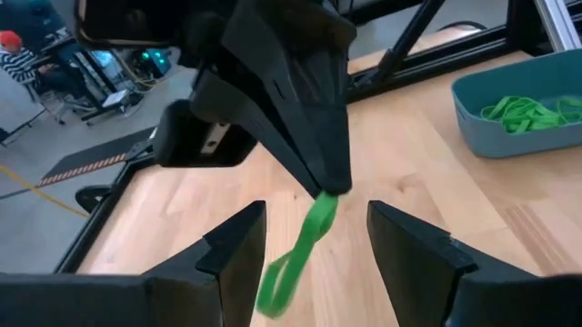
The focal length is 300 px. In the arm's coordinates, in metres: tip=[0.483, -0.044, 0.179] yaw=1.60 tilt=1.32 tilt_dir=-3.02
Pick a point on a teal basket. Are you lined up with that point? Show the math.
Teal basket: at (542, 78)
Where the gripper would land if lowered vertically: (320, 217)
Offset right in the picture ≈ 0.256 m
Offset up in the picture ≈ 0.263 m
Picture right, in the arm's axes = (cos(yaw), sin(yaw)) = (cos(1.60), sin(1.60)) = (-0.029, 1.000)
Picture up, in the arm's axes = (-sin(yaw), cos(yaw)) = (-1.000, -0.029)
Move = offset right × picture right + offset up × picture up = 0.256 × (-0.029, 1.000) + 0.263 × (-1.000, -0.029) = (-0.270, 0.248) m
Target = tip + move = (0.483, -0.044) + (-0.270, 0.248) = (0.213, 0.204) m
Length of the move = √((-0.270)² + 0.248²) = 0.367 m
Lined up (within 0.02 m)? 0.367 ≥ 0.02, so no
